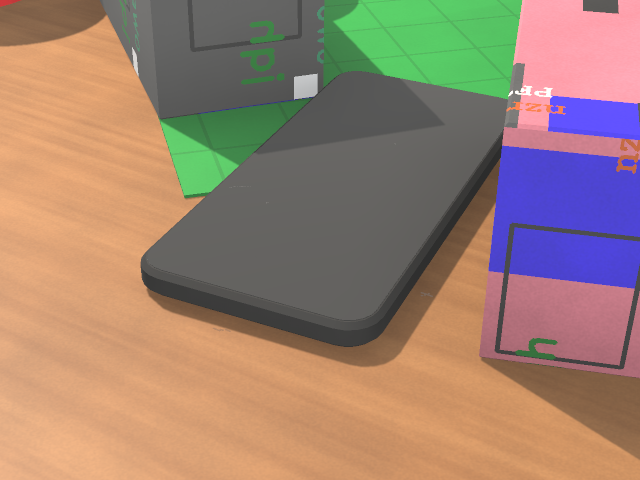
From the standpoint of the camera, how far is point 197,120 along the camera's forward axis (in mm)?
390

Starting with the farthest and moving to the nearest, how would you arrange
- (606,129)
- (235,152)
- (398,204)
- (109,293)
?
(235,152) → (398,204) → (109,293) → (606,129)

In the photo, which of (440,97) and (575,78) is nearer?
(575,78)

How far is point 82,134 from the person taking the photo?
1.256 feet

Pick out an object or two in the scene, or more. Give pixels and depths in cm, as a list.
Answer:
- phone (335,209): 32.3 cm

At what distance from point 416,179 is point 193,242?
0.075 metres

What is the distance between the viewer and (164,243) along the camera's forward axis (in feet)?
1.007

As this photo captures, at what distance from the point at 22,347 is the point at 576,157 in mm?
147

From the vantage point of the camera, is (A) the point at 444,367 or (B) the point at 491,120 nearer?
(A) the point at 444,367

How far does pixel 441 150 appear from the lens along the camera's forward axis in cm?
35.5

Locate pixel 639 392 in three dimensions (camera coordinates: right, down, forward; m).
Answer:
(0.079, 0.038, 0.269)

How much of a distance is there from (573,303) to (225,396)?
0.287 feet

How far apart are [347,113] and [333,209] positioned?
0.211 ft

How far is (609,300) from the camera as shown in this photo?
0.861 ft

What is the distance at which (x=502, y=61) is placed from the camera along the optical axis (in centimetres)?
43.6

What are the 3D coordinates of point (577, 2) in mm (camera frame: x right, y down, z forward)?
(72, -67, 308)

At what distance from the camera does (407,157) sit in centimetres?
35.1

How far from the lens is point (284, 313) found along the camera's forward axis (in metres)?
0.282
